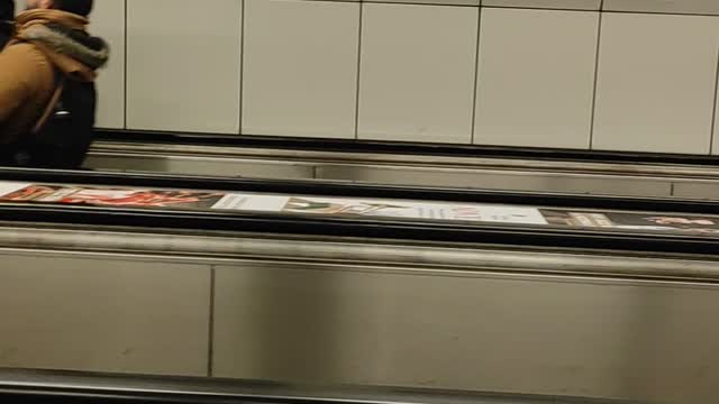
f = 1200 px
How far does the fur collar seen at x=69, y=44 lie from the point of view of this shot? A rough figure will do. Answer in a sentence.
Relative to the camera, the fur collar seen at x=69, y=44 sits at a depth of 12 ft.
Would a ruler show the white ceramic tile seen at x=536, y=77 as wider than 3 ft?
No.
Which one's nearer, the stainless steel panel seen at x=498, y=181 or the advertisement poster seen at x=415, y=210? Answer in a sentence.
Checking the stainless steel panel seen at x=498, y=181 against the advertisement poster seen at x=415, y=210, the one with less depth is the advertisement poster.
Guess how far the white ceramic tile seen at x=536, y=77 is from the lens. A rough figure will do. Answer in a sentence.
The camera depth at the white ceramic tile seen at x=536, y=77 is 15 ft.
